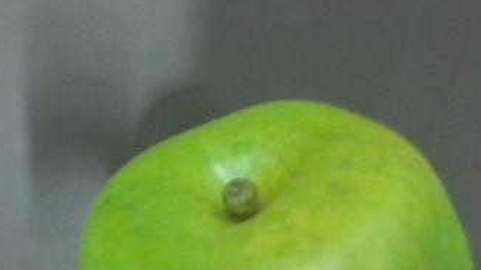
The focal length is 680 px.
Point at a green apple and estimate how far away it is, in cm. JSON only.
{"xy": [277, 254], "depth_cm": 12.5}
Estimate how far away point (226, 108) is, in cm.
19.5
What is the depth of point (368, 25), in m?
0.194
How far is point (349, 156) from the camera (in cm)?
14.4
